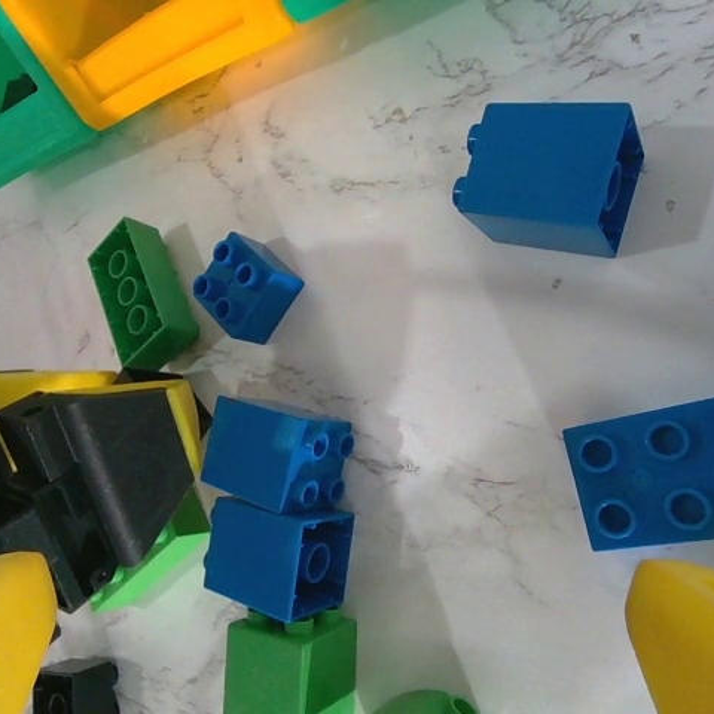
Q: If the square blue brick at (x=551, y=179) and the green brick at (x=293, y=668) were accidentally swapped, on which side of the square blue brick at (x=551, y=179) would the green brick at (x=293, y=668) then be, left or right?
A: Right
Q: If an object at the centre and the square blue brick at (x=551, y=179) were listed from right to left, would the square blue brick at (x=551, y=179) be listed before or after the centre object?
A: Before
